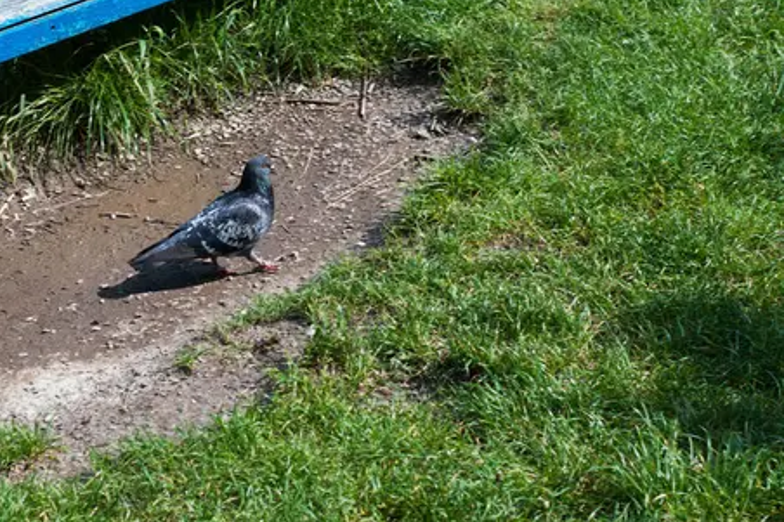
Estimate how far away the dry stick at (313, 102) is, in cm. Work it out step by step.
Edges: (284, 101), (342, 103)
Actual size ≈ 24.8 cm
Apparent size = √((342 - 284)² + (103 - 101)²) = 58 px
Focal length ≈ 1490 px
Depth = focal length × actual size / apparent size = 1490 × 24.8 / 58 = 637.1 cm
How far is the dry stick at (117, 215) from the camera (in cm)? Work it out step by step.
Edges: (98, 215), (135, 215)
Actual size ≈ 14.2 cm
Apparent size = 135 - 98 = 37 px
Depth = focal length × actual size / apparent size = 1490 × 14.2 / 37 = 571.8 cm
